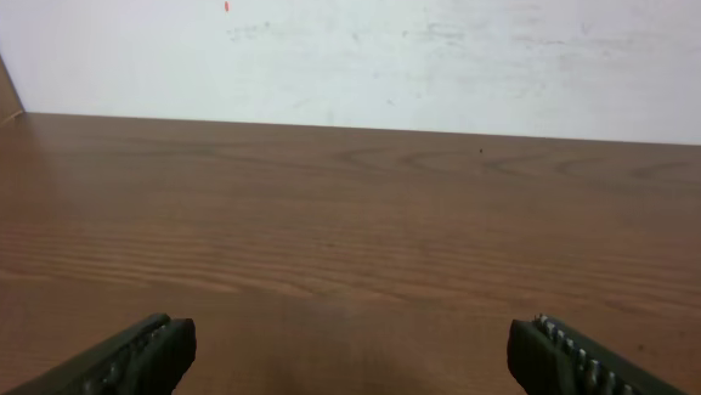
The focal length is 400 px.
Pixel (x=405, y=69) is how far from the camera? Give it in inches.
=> 22.4 inches
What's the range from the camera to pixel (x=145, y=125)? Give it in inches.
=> 23.7 inches
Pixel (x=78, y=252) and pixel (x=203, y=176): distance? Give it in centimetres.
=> 15.9 centimetres
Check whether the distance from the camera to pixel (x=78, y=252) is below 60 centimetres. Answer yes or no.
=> yes
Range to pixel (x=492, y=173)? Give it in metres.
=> 0.510 metres
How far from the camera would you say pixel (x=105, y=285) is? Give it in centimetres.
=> 32.5 centimetres
